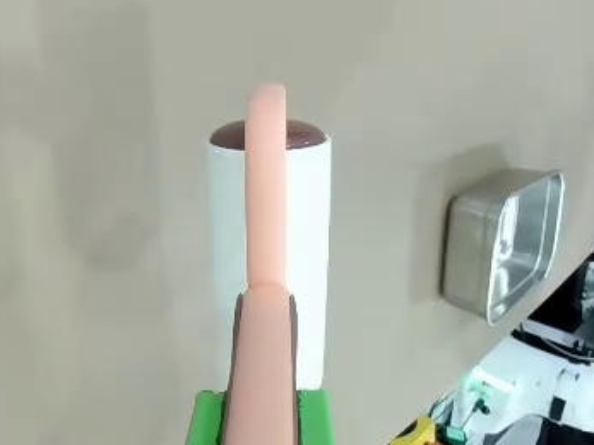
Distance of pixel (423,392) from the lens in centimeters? 60.7 cm
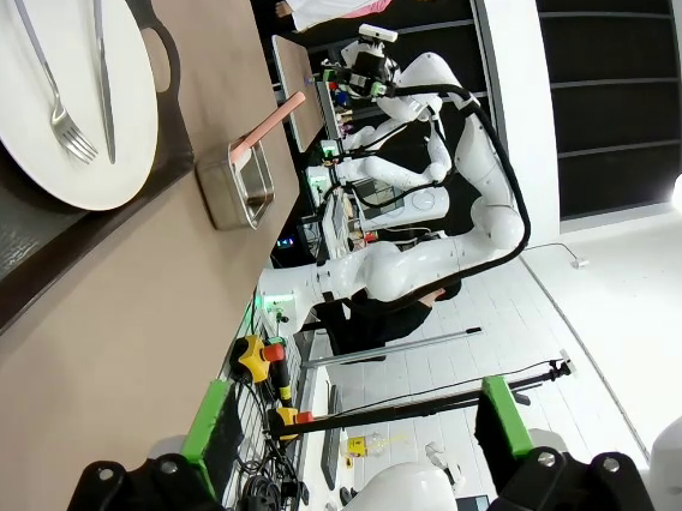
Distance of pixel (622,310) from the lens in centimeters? 343.1 cm
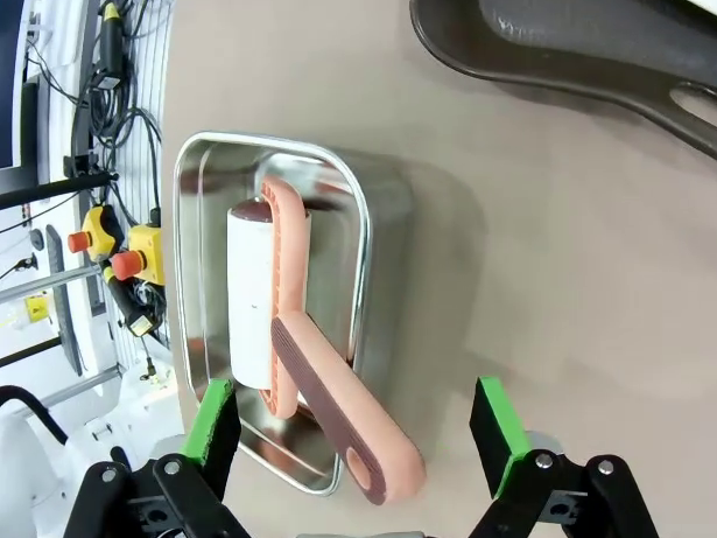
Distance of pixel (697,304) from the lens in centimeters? 13.5 cm
